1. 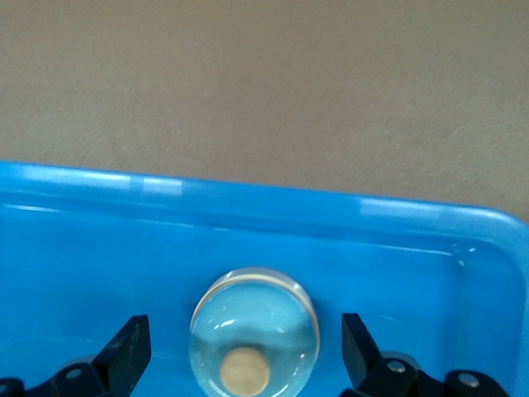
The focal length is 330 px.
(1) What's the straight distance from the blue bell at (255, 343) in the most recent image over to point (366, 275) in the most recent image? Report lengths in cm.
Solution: 6.6 cm
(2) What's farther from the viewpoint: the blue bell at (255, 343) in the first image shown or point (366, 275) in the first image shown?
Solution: point (366, 275) in the first image shown
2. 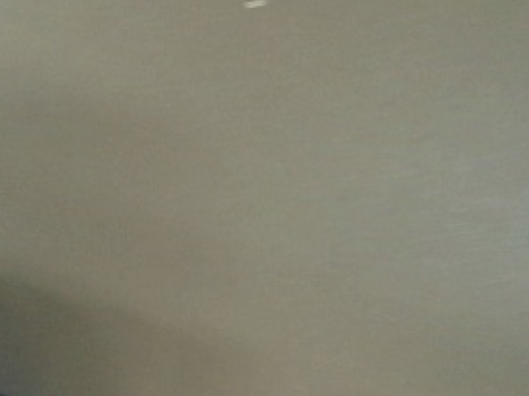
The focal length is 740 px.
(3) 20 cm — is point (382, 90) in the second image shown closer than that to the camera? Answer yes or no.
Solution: no
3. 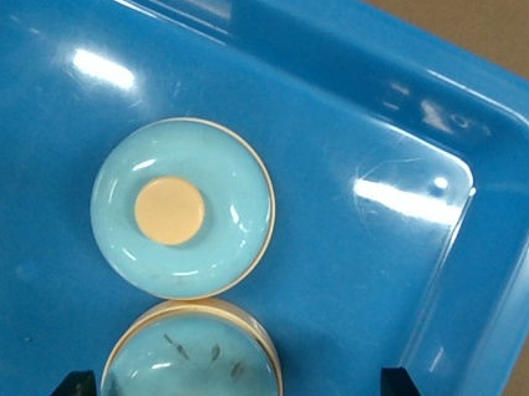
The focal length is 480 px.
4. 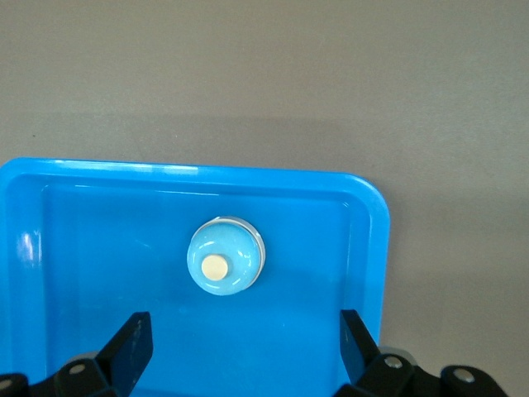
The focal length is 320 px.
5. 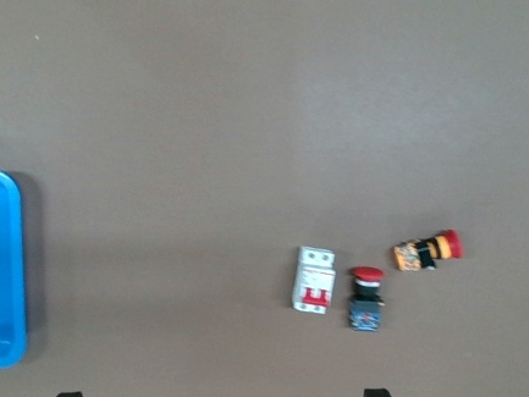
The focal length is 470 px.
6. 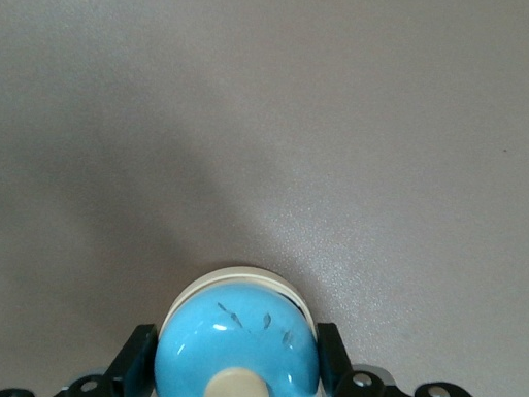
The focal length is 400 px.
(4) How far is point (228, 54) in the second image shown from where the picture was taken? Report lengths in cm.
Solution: 27.5 cm
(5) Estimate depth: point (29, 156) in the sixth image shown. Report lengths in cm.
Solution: 15.0 cm
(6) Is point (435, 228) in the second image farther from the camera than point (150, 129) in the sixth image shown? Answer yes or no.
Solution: yes
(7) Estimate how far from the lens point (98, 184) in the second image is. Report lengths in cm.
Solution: 27.5 cm
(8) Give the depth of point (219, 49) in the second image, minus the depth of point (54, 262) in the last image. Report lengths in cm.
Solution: 12.3 cm
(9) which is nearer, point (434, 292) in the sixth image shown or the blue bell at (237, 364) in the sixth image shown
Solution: the blue bell at (237, 364) in the sixth image shown
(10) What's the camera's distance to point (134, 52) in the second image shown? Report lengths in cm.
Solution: 27.4 cm
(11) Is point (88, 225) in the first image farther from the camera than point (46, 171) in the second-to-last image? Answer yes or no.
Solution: no
